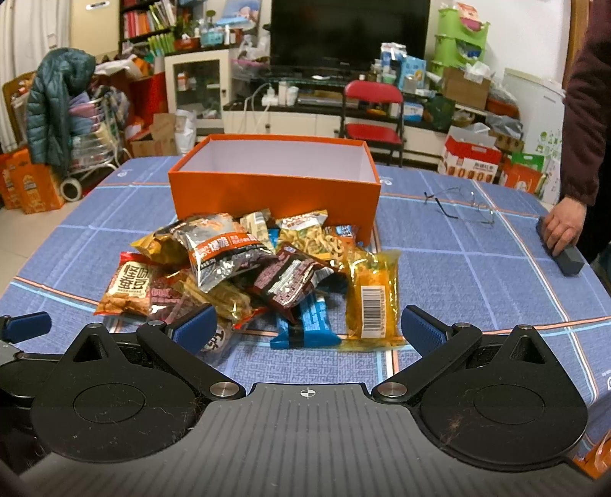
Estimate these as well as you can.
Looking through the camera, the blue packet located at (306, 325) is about 27.1 centimetres away.
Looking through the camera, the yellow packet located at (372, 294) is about 27.4 centimetres away.
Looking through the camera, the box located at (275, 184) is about 34.7 centimetres away.
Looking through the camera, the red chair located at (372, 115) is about 149.5 centimetres away.
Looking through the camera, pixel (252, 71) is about 150.7 centimetres away.
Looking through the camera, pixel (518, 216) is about 52.5 centimetres away.
